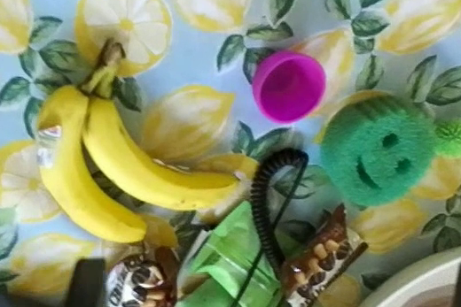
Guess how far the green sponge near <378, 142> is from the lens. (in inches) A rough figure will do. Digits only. 22
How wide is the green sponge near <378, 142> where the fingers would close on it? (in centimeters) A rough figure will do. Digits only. 9
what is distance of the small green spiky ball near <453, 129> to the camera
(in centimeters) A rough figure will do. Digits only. 60
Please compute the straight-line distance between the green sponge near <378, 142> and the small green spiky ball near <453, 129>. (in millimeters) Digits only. 94
